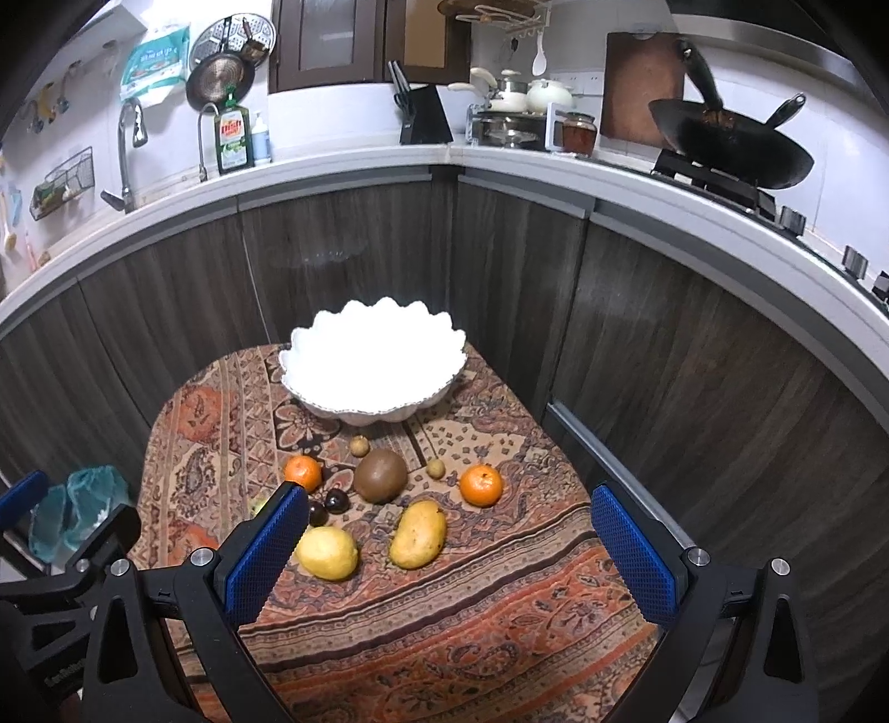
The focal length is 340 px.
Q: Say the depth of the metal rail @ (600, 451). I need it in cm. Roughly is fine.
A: About 52 centimeters.
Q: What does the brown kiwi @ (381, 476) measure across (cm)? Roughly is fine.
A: My estimate is 6 centimeters.
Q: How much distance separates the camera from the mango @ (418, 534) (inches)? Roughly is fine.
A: Looks like 12 inches.
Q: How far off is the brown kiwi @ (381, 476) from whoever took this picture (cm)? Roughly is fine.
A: Somewhere near 36 centimeters.
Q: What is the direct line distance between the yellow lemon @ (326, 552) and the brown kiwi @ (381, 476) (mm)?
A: Estimated: 105 millimeters.
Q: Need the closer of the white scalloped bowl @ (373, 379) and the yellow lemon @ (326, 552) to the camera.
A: The yellow lemon is closer.
